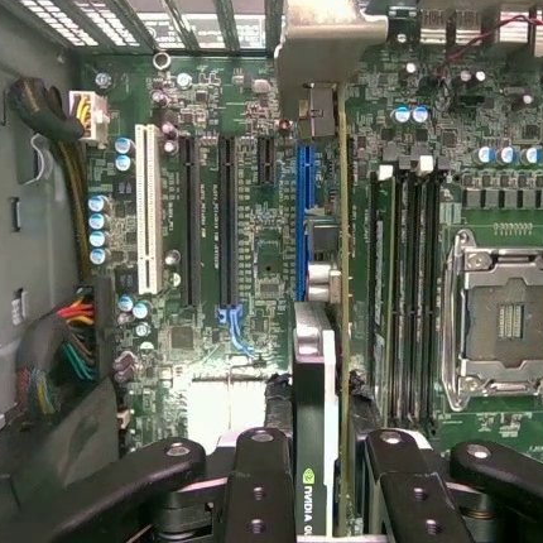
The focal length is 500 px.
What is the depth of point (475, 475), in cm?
9.3
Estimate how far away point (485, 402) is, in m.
0.282
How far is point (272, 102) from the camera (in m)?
0.263
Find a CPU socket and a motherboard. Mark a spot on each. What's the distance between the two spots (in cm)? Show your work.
CPU socket: pixel (509, 297), depth ≈ 27.5 cm
Motherboard: pixel (503, 164), depth ≈ 27.0 cm
Gap across the image ≈ 7.3 cm
Depth gap = 27.5 − 27.0 = 0.5 cm
Straight-line distance = √(gap across the image² + depth gap²) = √(7.3² + 0.5²) = 7.3 cm
